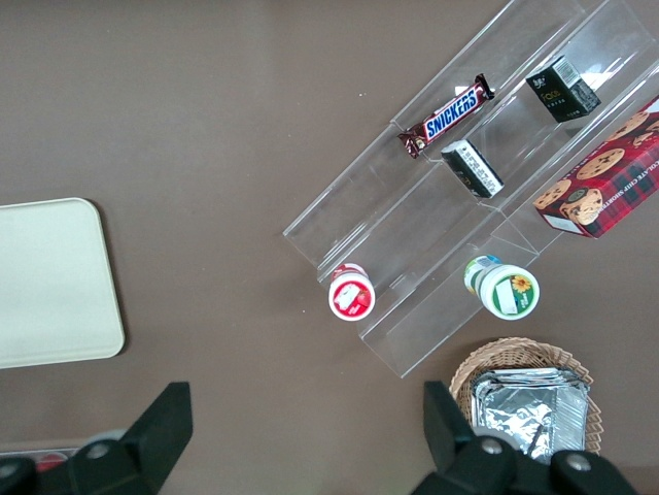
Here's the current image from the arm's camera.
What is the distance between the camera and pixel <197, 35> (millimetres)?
583 millimetres.
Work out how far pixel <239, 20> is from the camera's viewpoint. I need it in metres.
Depth: 0.581 metres.
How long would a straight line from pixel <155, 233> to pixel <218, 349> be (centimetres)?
approx 20.6 centimetres
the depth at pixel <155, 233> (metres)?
It's roughly 0.629 metres from the lens.
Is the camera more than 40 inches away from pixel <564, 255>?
no
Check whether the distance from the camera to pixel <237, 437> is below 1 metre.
yes
